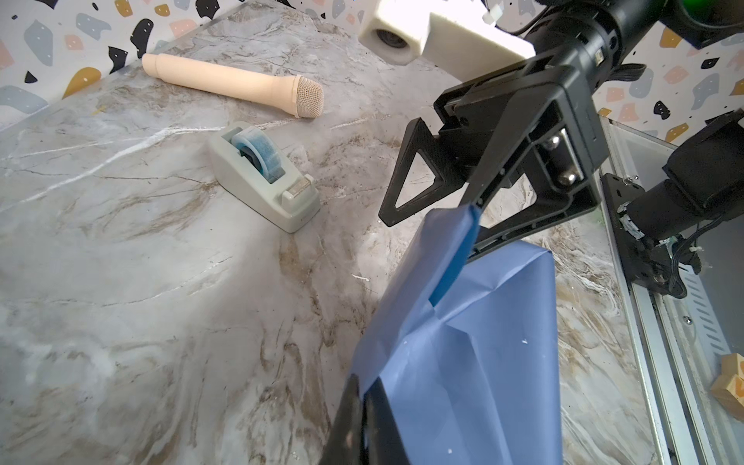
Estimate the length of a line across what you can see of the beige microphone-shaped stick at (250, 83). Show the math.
Actual size ≈ 23.5 cm
Edge pixels: (145, 55), (323, 103)
Size in pixels = √((323 - 145)² + (103 - 55)²) = 184 px
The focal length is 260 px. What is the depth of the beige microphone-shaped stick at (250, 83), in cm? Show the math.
Depth = focal length × actual size / size in pixels = 260 × 23.5 / 184 = 33.2 cm
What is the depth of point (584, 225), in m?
0.377
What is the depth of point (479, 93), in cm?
15.0
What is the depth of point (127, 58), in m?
0.391
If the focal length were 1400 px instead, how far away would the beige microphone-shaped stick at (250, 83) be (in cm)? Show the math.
Depth = focal length × actual size / size in pixels = 1400 × 23.5 / 184 = 178.8 cm
